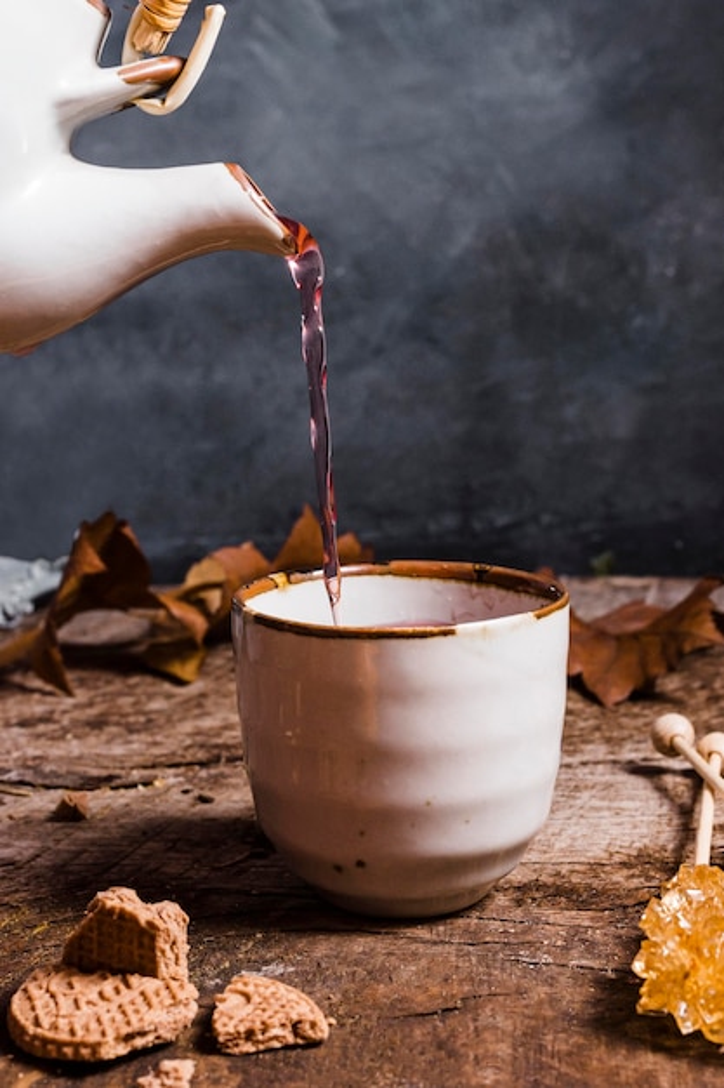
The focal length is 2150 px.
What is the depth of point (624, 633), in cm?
73.6
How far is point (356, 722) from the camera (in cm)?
50.8
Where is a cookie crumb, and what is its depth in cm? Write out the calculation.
Location: (266, 1017)
Edges: (214, 1014), (329, 1021)
Apparent size = √((329 − 214)² + (1021 − 1014)²) = 115 px
Real size ≈ 2.5 cm
Distance from the camera = focal length × real size ÷ apparent size = 2150 × 2.5 ÷ 115 = 46.7 cm
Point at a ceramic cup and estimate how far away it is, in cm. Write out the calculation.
Location: (403, 725)
Edges: (379, 913), (421, 562)
Apparent size = √((421 − 379)² + (913 − 562)²) = 354 px
Real size ≈ 8.5 cm
Distance from the camera = focal length × real size ÷ apparent size = 2150 × 8.5 ÷ 354 = 51.6 cm
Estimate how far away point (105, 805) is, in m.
0.620
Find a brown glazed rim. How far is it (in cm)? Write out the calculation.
Location: (405, 570)
Edges: (231, 602), (565, 588)
Apparent size = √((565 − 231)² + (602 − 588)²) = 334 px
Real size ≈ 8.8 cm
Distance from the camera = focal length × real size ÷ apparent size = 2150 × 8.8 ÷ 334 = 56.6 cm
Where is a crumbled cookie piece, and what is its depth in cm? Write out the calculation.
Location: (98, 1014)
Edges: (7, 1019), (197, 1007)
Apparent size = √((197 − 7)² + (1019 − 1007)²) = 190 px
Real size ≈ 4.2 cm
Distance from the camera = focal length × real size ÷ apparent size = 2150 × 4.2 ÷ 190 = 47.5 cm
